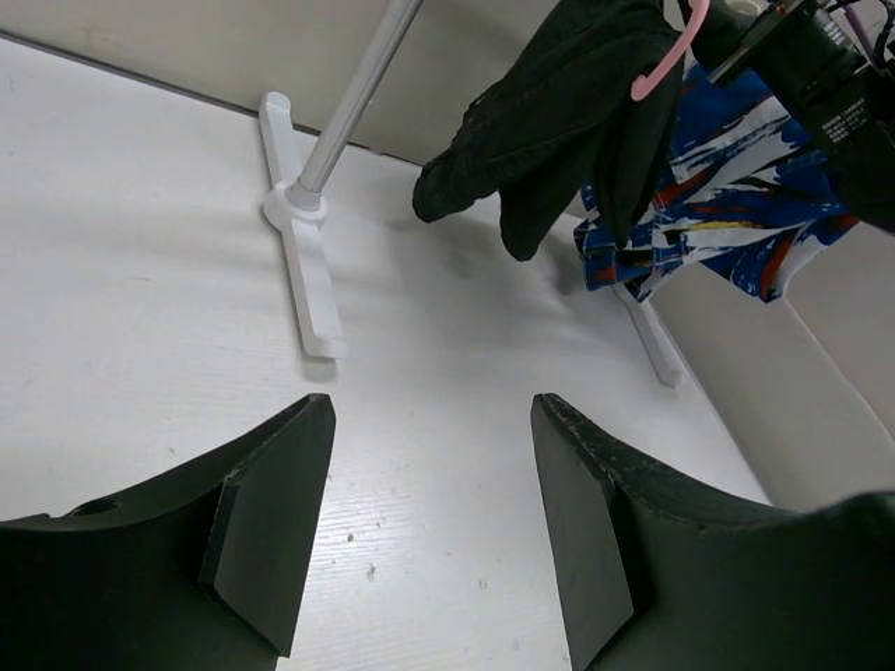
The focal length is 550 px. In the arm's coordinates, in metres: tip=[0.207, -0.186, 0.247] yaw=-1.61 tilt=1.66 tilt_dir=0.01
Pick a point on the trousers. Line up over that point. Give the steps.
Trousers: pixel (560, 113)
Going straight down, the gripper lands at: (230, 643)
Offset right in the picture ≈ 0.115 m
Offset up in the picture ≈ 0.346 m
Picture right, in the arm's axes = (cos(yaw), sin(yaw)) = (cos(-1.61), sin(-1.61)) = (-0.039, -0.999)
Picture up, in the arm's axes = (-sin(yaw), cos(yaw)) = (0.999, -0.039)
Move = offset right * picture right + offset up * picture up = 0.115 * (-0.039, -0.999) + 0.346 * (0.999, -0.039) = (0.341, -0.128) m
Goal = tip + move = (0.207, -0.186) + (0.341, -0.128) = (0.548, -0.314) m
Distance to move = sqrt(0.341^2 + (-0.128)^2) = 0.364 m
Already lined up (within 0.02 m)? 0.364 >= 0.02, so no
